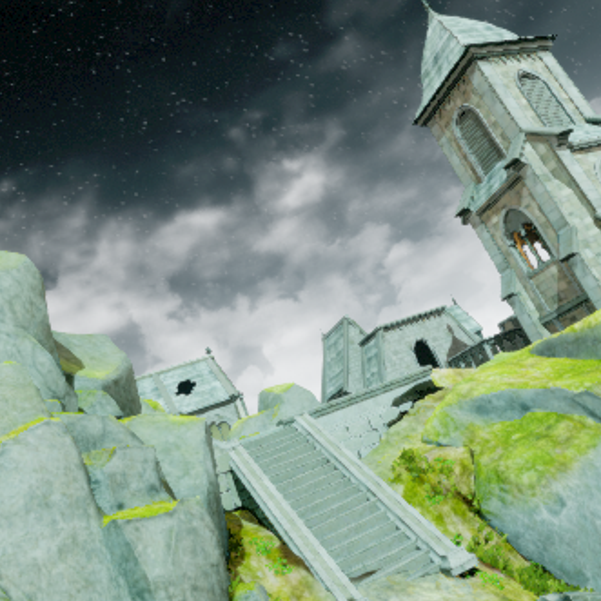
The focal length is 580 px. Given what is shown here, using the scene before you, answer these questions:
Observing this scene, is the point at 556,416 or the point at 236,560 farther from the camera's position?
the point at 556,416

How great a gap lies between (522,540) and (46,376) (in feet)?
38.8

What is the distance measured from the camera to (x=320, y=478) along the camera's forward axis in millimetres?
16783

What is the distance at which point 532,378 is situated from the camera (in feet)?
62.4

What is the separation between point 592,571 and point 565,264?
14.9 meters

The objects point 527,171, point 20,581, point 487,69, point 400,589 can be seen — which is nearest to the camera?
point 20,581

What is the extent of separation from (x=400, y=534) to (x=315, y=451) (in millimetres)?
4012

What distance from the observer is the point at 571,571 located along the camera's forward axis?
568 inches

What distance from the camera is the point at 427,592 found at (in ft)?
42.6

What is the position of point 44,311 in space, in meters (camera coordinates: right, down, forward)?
(-5.93, 0.22, 13.10)

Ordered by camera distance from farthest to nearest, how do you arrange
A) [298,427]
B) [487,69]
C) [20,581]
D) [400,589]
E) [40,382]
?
[487,69] > [298,427] > [400,589] > [40,382] > [20,581]

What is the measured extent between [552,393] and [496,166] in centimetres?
1483

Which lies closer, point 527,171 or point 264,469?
point 264,469

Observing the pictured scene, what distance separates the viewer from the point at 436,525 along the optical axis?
15.8m

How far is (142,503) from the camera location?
961cm

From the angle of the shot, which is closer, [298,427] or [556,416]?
[556,416]

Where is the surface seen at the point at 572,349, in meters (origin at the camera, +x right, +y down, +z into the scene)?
(8.81, 1.49, 19.85)

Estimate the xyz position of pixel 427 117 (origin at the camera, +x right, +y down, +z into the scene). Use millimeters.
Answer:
(6918, -10183, 31707)

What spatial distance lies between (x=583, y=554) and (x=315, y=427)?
7.79m

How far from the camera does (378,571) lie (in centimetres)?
1379

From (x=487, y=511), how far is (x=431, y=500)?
54.8 inches

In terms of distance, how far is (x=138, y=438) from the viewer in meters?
11.6

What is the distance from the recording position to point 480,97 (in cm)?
2842
